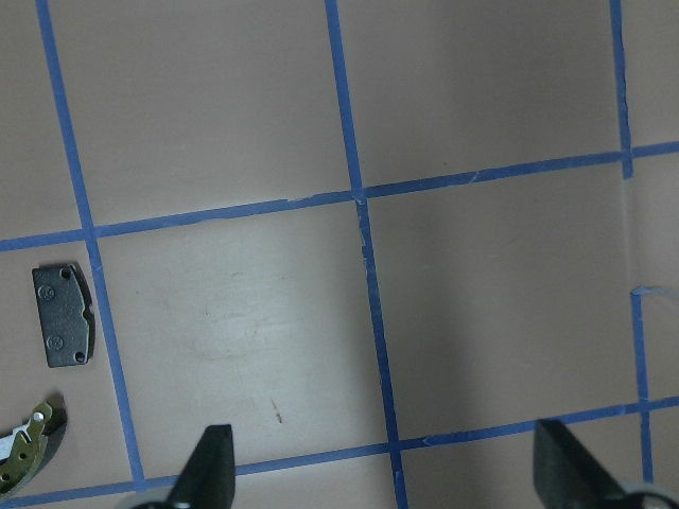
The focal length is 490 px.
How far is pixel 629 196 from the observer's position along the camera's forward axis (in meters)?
0.443

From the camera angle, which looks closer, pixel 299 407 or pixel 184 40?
pixel 184 40

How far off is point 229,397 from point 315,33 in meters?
0.332

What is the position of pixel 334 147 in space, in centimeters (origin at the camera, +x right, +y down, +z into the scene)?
(-0.7, -9.5, 43.0)

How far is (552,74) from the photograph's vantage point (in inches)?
16.88

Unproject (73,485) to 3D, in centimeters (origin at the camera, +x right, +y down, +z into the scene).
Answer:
(-25.1, 21.4, 45.8)

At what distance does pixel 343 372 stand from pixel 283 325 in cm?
7.1

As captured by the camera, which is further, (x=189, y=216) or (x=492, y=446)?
(x=492, y=446)

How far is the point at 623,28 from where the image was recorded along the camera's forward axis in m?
0.426

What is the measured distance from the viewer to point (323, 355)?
0.452m

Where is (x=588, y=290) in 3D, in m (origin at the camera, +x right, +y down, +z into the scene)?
(0.226, 0.031, 0.452)

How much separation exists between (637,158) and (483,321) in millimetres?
200

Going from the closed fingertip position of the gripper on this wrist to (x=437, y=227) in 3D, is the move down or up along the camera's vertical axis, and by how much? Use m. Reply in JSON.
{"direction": "up", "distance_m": 0.084}

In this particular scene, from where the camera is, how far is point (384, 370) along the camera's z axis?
0.455 metres

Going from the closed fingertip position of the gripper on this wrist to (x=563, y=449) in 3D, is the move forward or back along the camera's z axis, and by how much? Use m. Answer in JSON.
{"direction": "back", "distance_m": 0.034}

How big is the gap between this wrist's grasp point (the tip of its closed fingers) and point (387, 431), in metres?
0.321

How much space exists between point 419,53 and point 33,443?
481mm

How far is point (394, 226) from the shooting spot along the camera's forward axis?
0.440 meters

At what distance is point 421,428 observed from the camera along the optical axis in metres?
0.463

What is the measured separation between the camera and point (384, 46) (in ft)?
1.384

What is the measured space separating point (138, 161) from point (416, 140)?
24.3cm

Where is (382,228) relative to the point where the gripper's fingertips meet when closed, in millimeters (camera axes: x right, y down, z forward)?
(23, -83, 280)

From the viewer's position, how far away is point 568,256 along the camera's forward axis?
1.469 ft

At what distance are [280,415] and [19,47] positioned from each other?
0.391 meters

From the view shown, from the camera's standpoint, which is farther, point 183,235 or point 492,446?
point 492,446
